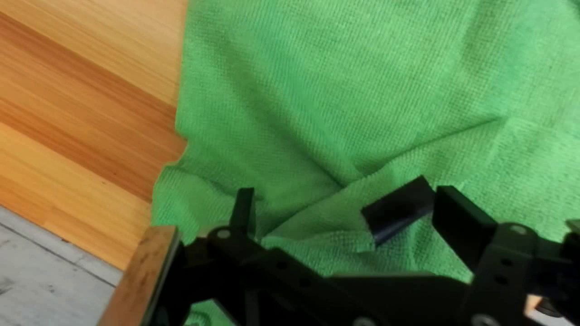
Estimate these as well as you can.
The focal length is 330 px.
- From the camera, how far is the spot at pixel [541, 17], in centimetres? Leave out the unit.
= 17.0
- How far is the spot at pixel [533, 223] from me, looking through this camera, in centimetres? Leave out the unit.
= 17.7
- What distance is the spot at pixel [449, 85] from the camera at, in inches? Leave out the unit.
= 6.9
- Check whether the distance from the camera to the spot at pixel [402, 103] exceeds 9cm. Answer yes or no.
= Yes
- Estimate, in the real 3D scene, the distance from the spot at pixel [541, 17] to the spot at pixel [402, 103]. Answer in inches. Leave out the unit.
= 3.2
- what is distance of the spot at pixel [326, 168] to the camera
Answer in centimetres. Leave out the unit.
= 18.6
